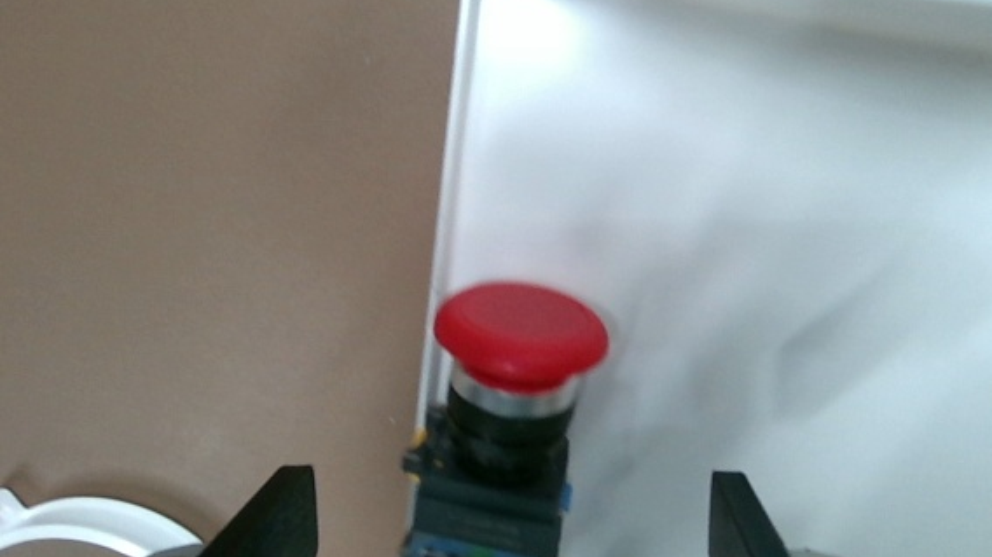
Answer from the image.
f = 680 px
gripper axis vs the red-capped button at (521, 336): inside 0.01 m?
No.
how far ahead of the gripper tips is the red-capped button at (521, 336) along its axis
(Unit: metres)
0.041 m.
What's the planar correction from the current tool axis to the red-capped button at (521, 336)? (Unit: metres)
Left: 0.001 m / up: 0.027 m.
